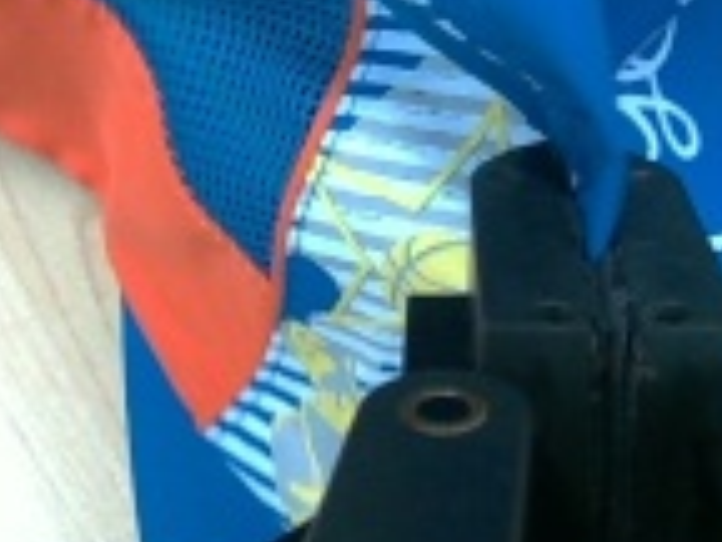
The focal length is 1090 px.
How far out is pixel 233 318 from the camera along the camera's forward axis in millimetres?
146

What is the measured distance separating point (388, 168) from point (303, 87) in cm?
2.1

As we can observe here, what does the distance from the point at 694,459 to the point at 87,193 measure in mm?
130

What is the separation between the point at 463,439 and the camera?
71 mm

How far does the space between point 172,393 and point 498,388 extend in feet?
0.33

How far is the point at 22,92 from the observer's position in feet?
0.56

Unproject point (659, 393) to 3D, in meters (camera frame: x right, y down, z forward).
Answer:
(0.022, 0.009, 0.080)

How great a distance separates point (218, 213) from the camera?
14.9cm

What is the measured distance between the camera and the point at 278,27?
139mm

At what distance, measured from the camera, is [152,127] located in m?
0.15

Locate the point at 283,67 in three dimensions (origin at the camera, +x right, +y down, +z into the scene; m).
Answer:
(-0.010, -0.026, 0.140)

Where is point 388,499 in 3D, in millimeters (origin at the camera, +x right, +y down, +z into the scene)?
(2, 13, 66)

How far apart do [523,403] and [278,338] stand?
0.229 ft

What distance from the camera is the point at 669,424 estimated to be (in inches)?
3.16

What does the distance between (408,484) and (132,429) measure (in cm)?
11.6

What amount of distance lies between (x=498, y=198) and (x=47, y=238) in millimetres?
106

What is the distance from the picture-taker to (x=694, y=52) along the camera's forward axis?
0.15 m

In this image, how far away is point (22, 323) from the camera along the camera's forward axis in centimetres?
18.9
